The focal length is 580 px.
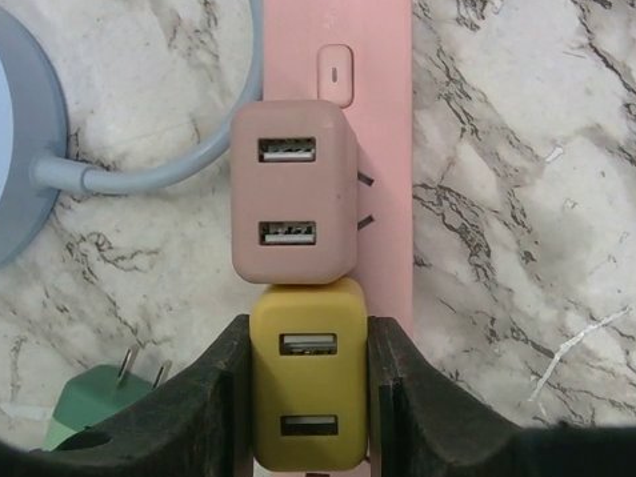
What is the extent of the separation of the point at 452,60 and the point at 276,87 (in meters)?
0.061

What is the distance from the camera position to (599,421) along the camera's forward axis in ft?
0.614

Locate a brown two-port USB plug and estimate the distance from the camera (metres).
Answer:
(292, 192), 0.125 metres

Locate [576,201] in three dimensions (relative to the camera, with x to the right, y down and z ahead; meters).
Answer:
(0.085, -0.012, 0.186)

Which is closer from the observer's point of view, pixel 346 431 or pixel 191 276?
pixel 346 431

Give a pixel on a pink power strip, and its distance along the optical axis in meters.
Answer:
(380, 92), 0.167 meters

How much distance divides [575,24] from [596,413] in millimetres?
128

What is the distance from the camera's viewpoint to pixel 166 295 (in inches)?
8.23

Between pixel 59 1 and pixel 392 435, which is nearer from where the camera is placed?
pixel 392 435

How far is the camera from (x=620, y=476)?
31mm

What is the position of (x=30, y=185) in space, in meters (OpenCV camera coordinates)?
(-0.095, -0.017, 0.195)

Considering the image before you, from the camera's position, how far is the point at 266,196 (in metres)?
0.125

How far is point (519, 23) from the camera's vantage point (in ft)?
0.613

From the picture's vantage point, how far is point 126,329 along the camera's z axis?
0.212 meters

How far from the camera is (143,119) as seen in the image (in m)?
0.208

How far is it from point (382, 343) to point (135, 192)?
11.1cm

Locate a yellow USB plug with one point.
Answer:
(308, 372)

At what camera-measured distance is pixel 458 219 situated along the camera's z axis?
192mm

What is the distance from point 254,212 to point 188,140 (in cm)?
9.1

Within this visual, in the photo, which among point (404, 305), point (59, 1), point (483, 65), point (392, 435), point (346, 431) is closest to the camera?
point (392, 435)
